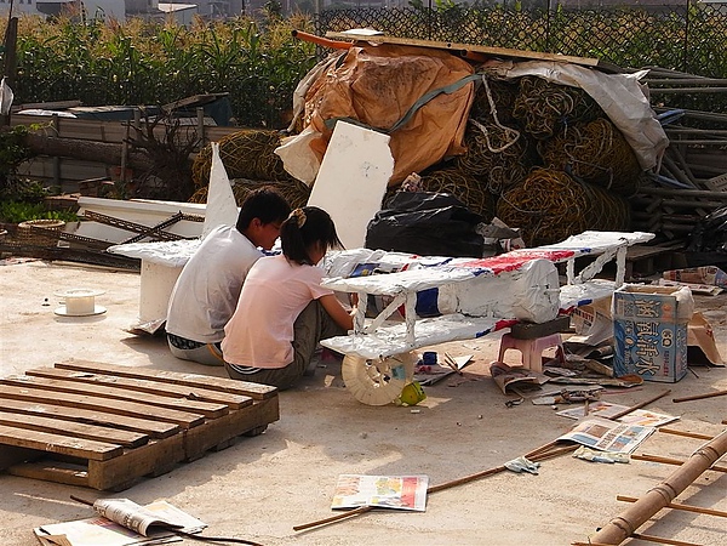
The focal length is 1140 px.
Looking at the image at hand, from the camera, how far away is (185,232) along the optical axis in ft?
35.4

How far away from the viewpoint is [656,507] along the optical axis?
14.9 ft

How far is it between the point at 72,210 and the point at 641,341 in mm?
7752

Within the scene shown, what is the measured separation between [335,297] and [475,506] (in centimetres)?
197

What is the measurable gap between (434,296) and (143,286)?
2.26 meters

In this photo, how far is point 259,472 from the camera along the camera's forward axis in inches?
212

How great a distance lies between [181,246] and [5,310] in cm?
170

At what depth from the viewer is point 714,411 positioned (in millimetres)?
6234

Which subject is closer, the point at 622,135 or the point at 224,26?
the point at 622,135

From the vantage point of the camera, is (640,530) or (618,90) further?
(618,90)

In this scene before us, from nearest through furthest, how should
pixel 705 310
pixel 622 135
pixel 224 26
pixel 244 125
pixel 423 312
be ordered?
pixel 423 312 → pixel 705 310 → pixel 622 135 → pixel 244 125 → pixel 224 26

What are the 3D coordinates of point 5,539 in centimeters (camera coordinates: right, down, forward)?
(-145, 108, 461)

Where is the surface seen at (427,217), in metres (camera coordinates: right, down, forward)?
(0.49, -0.42, 8.74)

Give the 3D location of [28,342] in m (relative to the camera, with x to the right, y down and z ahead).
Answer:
(-2.30, 0.48, 7.82)

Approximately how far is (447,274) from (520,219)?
12.8 feet

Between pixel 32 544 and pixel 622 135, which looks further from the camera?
pixel 622 135

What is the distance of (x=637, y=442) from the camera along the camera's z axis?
568cm

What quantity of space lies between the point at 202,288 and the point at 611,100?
4.77 meters

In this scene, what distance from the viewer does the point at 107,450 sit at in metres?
4.95

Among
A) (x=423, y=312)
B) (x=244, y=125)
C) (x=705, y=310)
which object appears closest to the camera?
(x=423, y=312)

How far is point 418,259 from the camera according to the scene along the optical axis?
714 centimetres

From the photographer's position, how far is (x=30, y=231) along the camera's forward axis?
11406mm

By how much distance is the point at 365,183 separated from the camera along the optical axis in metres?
9.08
